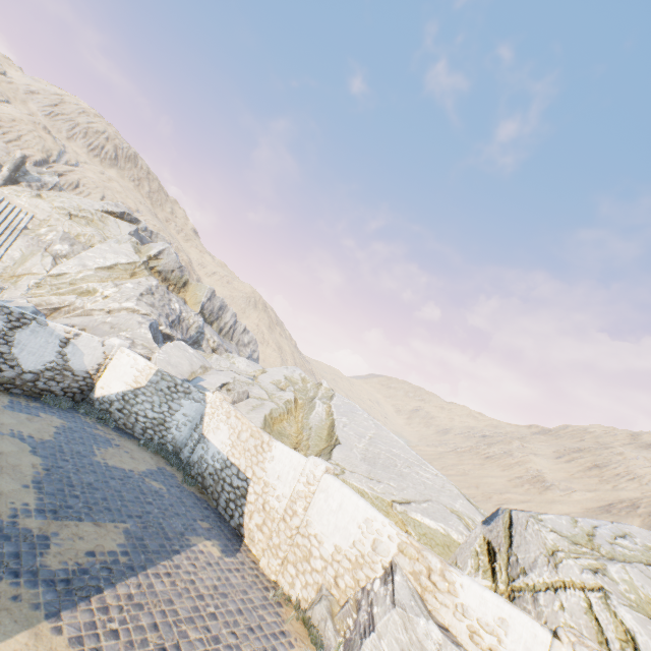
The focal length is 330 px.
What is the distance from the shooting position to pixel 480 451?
249 feet

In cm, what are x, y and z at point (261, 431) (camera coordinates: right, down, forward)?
(-232, 388, 1189)

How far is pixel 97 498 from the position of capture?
28.2ft

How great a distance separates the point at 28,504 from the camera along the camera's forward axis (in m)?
7.25

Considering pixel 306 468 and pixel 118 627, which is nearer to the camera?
pixel 118 627

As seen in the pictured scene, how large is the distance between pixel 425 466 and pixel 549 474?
6518 centimetres

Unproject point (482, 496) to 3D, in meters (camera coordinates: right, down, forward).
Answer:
(24.52, 26.74, 50.78)

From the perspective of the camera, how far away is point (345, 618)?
7.24m

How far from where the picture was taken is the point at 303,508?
927 cm

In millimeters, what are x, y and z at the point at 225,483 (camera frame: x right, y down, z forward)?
(-3595, 5676, 11680)

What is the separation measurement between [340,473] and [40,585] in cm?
850

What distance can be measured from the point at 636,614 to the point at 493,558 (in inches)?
106

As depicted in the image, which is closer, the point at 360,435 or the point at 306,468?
the point at 306,468

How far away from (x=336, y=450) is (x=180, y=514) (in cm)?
631

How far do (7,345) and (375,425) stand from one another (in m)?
16.0

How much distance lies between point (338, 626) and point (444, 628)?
237 cm

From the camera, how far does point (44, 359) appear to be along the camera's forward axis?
13062 mm

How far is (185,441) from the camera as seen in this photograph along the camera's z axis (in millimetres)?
14062

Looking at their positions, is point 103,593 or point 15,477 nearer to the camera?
point 103,593

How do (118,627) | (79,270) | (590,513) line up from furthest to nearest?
1. (590,513)
2. (79,270)
3. (118,627)

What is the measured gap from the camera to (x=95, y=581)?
6.13m

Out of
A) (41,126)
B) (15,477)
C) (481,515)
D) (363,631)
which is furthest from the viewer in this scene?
(41,126)

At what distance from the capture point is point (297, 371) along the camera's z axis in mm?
27297
